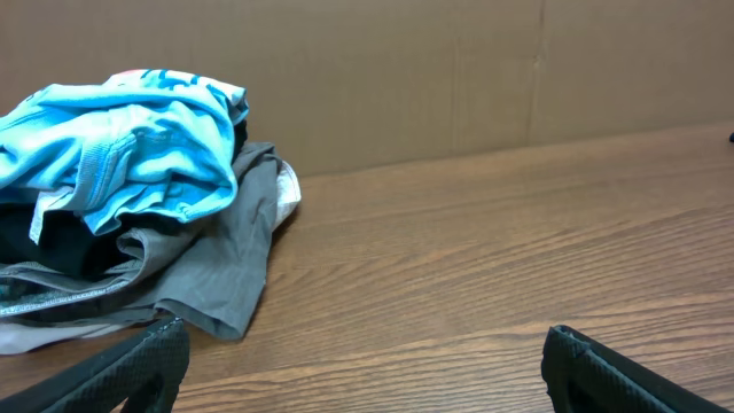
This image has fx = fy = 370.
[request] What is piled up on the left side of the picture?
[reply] It is a pile of crumpled clothes or fabric.
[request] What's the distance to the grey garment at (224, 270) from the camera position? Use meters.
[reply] 0.323m
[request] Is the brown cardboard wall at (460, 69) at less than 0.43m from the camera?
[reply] no
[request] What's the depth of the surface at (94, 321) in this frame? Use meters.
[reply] 0.305m
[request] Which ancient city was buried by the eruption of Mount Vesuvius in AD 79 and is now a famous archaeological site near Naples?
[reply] The city was Pompeii.
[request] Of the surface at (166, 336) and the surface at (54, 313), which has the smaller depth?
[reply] the surface at (166, 336)
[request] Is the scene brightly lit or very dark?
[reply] Fairly brightly lit
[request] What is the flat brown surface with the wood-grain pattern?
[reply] It looks like a wooden tabletop.
